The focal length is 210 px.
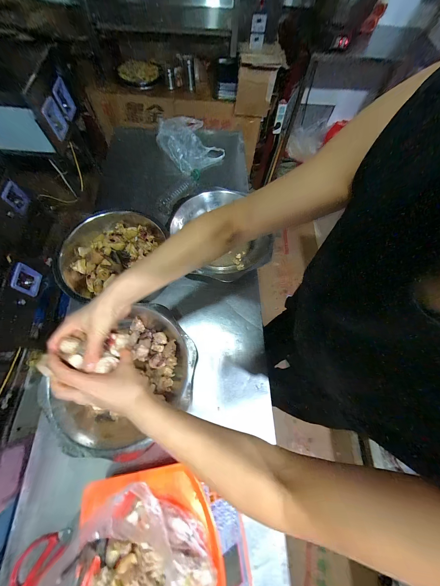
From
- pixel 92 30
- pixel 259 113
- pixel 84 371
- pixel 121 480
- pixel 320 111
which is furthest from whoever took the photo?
pixel 320 111

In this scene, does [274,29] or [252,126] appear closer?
[274,29]

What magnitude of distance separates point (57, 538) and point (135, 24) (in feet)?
5.824

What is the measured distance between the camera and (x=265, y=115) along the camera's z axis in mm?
1558

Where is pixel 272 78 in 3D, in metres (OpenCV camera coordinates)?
(0.335, -1.362, 1.317)

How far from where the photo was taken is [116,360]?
0.339 metres

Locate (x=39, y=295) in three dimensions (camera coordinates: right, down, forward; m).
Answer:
(-1.078, 0.017, 1.240)

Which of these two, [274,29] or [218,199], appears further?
[274,29]

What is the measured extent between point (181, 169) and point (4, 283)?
1094 millimetres

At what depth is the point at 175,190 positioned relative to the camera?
0.758 metres

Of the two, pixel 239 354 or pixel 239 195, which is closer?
pixel 239 354

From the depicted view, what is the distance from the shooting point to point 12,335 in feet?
3.939

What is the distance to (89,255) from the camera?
0.626 metres

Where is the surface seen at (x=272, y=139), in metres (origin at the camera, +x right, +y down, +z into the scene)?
(0.456, -1.330, 1.791)

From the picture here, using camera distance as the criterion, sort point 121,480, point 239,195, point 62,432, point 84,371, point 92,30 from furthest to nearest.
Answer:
point 92,30
point 239,195
point 62,432
point 121,480
point 84,371

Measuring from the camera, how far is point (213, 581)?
33.6 centimetres

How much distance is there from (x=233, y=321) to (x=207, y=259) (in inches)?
13.19

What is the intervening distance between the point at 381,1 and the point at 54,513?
2.342 meters

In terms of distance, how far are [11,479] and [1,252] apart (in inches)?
39.57

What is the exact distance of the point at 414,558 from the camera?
14.8cm

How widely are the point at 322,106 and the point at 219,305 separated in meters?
2.137

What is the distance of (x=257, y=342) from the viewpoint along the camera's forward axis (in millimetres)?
632

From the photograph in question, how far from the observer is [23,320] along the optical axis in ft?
4.014
